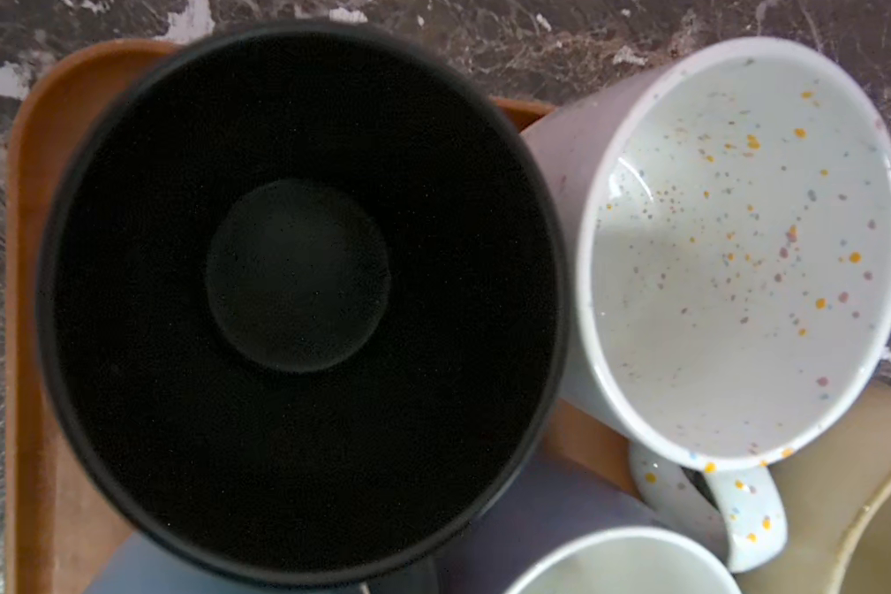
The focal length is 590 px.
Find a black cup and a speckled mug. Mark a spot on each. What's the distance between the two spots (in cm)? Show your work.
Black cup: pixel (302, 324), depth: about 19.2 cm
Speckled mug: pixel (721, 170), depth: about 17.0 cm
Gap across the image: about 13.2 cm
Depth gap = 19.2 - 17.0 = 2.2 cm
Straight-line distance = sqrt(gap across the image^2 + depth gap^2) = sqrt(13.2^2 + 2.2^2) = 13.4 cm
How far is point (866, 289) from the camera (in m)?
0.15
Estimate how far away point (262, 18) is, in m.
0.19
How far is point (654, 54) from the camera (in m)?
0.23
